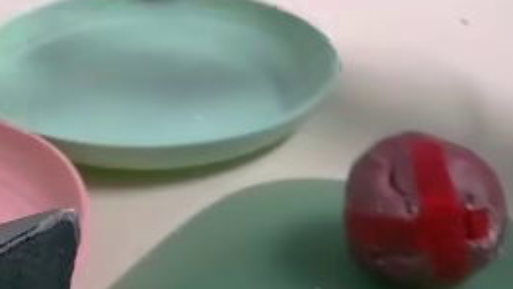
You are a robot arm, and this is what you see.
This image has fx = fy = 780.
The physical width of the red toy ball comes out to 5.6 centimetres.
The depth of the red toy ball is 25.7 centimetres.
